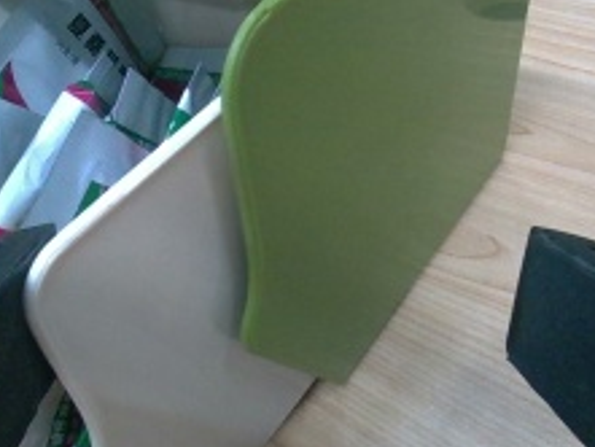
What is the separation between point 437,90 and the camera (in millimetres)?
159

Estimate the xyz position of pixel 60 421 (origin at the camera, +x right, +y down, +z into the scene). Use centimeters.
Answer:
(-4.1, 3.4, 9.6)

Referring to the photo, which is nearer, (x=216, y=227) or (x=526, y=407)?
(x=216, y=227)

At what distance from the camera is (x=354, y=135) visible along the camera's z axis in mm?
129

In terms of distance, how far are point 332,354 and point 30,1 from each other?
0.139 metres

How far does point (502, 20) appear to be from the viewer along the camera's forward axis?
0.596 feet

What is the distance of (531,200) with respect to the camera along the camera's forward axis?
22.7 centimetres

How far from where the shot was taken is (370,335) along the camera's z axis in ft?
0.609

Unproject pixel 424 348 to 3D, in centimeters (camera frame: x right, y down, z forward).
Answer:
(3.9, 4.0, 19.1)

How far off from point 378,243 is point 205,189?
0.080m

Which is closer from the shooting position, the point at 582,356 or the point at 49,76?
the point at 582,356

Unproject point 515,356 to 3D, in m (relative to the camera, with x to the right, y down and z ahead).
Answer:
(0.037, 0.023, 0.104)

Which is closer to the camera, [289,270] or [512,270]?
[289,270]

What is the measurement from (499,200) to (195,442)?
147 mm

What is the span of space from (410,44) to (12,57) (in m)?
0.116

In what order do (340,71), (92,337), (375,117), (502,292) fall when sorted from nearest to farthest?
1. (92,337)
2. (340,71)
3. (375,117)
4. (502,292)

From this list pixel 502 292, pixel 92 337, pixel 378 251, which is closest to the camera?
pixel 92 337

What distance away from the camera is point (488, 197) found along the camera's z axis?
230 millimetres

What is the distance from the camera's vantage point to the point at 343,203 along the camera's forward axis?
13.7 centimetres

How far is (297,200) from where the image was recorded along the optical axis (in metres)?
0.118

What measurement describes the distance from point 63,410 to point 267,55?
68 millimetres

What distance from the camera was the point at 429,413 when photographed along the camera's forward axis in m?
0.176
